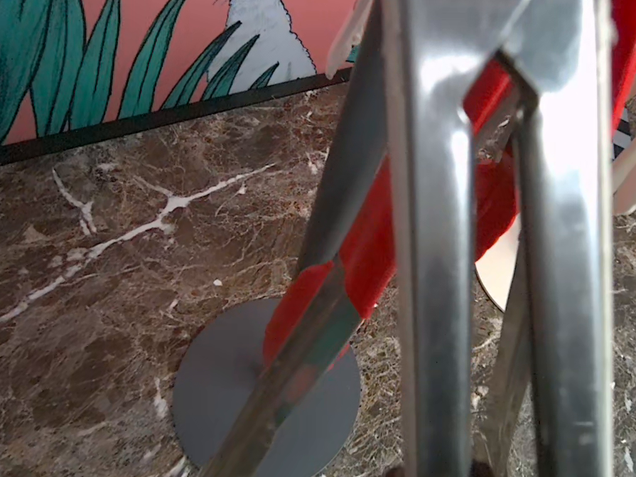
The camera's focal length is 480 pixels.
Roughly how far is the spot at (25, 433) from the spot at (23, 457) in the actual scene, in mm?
about 14 millimeters
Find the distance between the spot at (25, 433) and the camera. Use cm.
about 37.1 centimeters
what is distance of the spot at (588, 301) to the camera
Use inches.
about 2.1 inches
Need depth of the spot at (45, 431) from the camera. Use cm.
about 37.3 centimeters
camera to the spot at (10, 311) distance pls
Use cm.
about 41.1 centimeters
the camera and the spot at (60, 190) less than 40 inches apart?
yes
